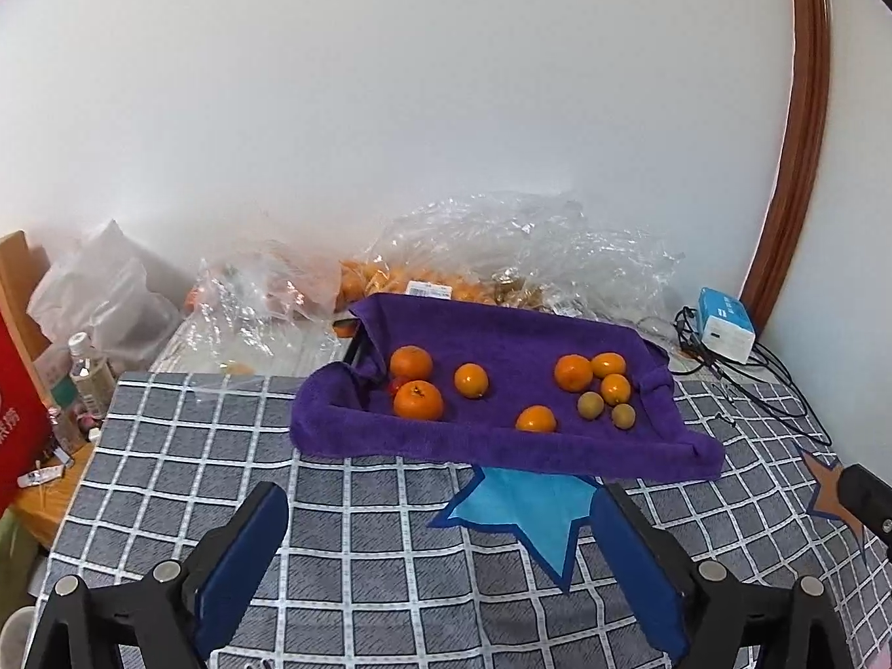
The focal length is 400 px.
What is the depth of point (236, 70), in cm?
38.4
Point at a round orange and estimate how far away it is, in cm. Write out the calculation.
Position in the image: (418, 401)
Opposite edges: (393, 400), (443, 400)
Size in pixels = 443 - 393 = 50 px
Actual size ~ 4.0 cm
Distance = focal length * actual size / size in pixels = 400 * 4.0 / 50 = 32.0 cm
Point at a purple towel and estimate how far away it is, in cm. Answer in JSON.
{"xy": [342, 410], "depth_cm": 30.5}
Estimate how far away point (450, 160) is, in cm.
49.6
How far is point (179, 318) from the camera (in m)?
0.554
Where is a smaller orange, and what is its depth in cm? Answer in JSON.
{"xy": [535, 419], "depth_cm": 33.2}
